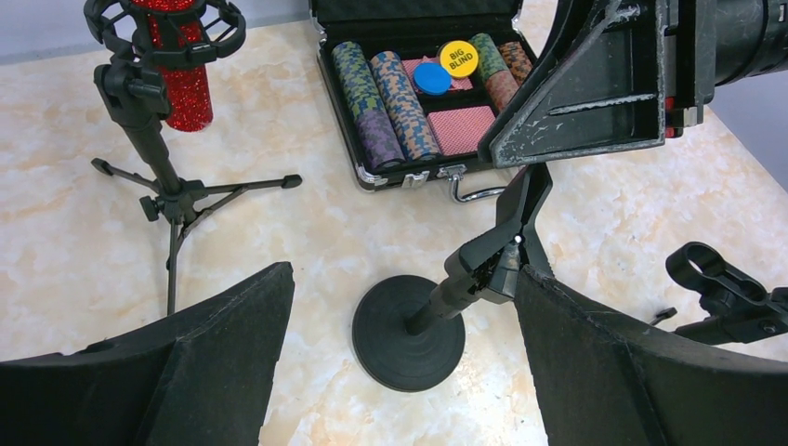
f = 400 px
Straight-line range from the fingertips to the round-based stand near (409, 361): 244mm.
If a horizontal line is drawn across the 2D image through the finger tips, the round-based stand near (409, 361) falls below it.
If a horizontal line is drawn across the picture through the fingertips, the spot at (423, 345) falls below it.
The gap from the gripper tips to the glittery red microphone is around 275mm.
